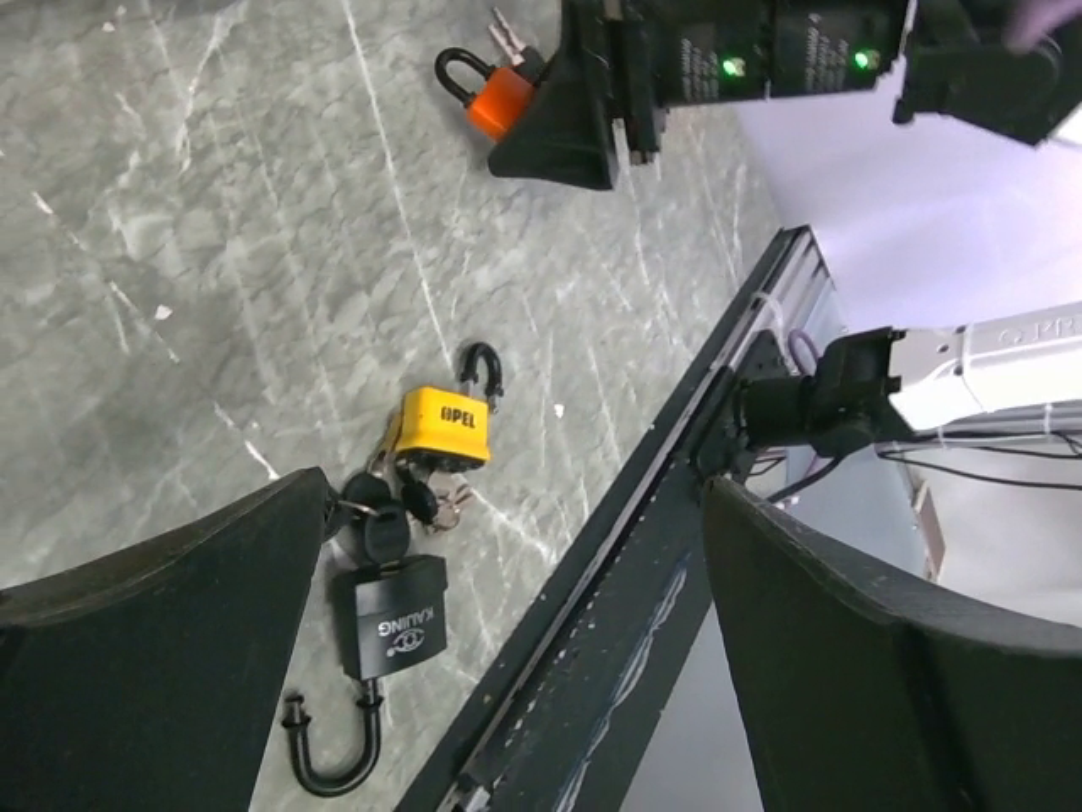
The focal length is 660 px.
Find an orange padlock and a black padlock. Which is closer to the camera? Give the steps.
Orange padlock: pixel (494, 109), depth ≈ 37.4 cm
Black padlock: pixel (393, 613), depth ≈ 31.4 cm
Comparison: 31.4 < 37.4
Answer: black padlock
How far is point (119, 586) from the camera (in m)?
0.08
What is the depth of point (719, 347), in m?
0.61
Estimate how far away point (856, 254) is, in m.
0.76
